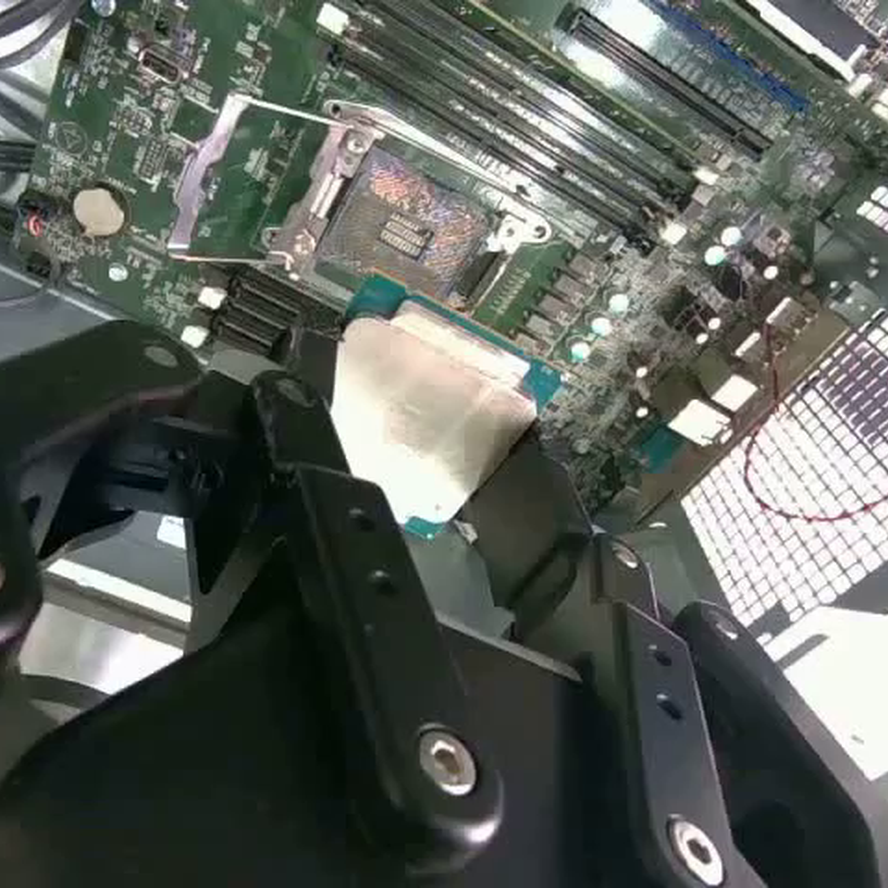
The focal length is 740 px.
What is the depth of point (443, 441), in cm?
15.0
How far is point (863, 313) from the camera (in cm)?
28.1
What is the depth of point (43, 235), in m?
0.31
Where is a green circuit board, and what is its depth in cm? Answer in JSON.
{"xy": [648, 124], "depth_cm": 27.0}
